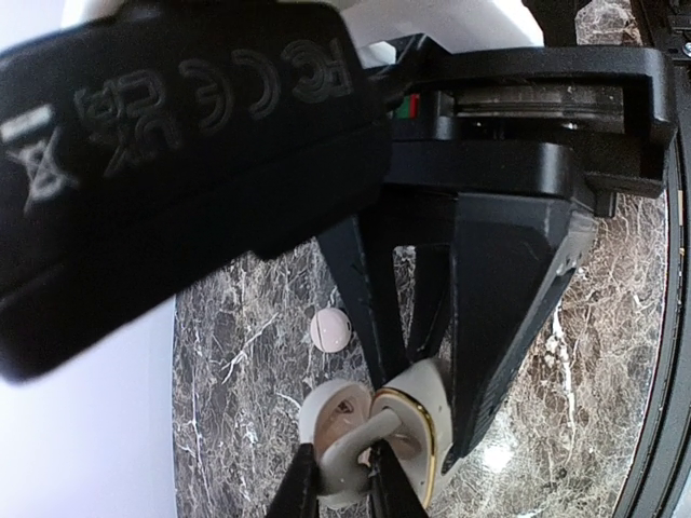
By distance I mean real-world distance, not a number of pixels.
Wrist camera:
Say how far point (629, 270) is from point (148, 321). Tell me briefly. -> Roughly 0.713 m.
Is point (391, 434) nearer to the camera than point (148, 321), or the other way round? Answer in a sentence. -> Point (391, 434) is closest.
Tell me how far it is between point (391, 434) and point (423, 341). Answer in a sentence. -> That's roughly 0.036 m.
